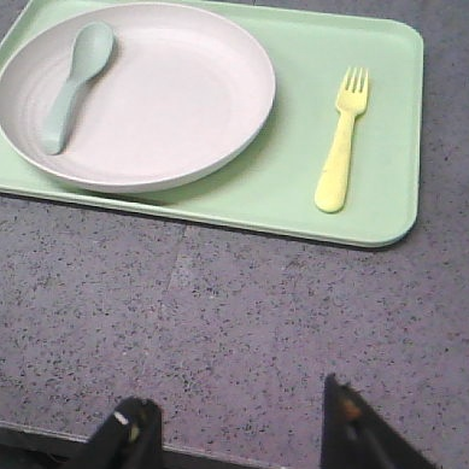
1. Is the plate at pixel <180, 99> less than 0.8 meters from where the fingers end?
yes
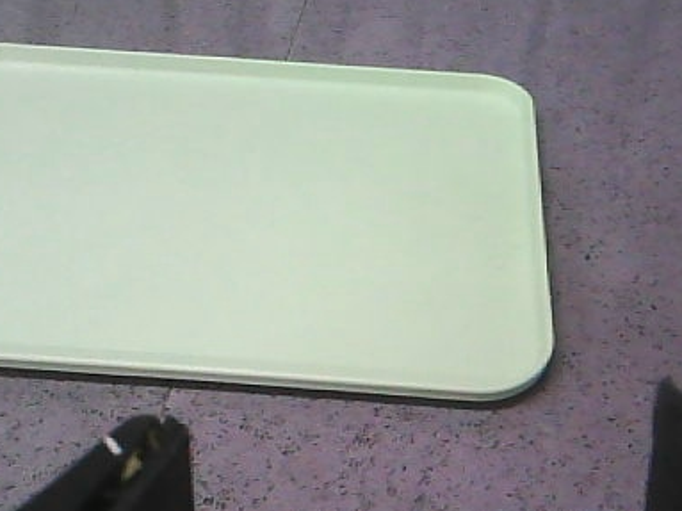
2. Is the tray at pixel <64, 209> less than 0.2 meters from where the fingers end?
no
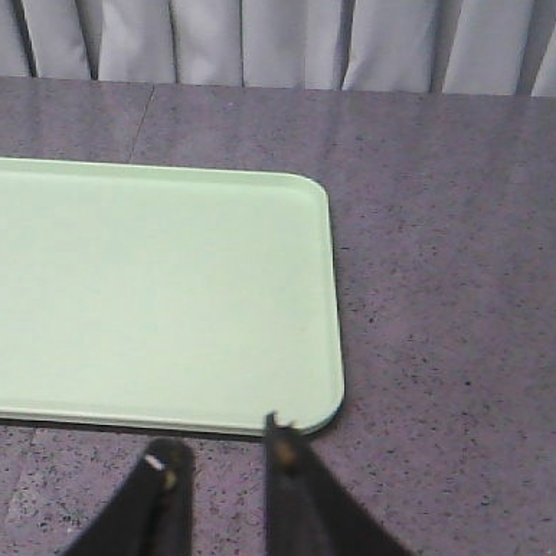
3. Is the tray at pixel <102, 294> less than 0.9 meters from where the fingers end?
yes
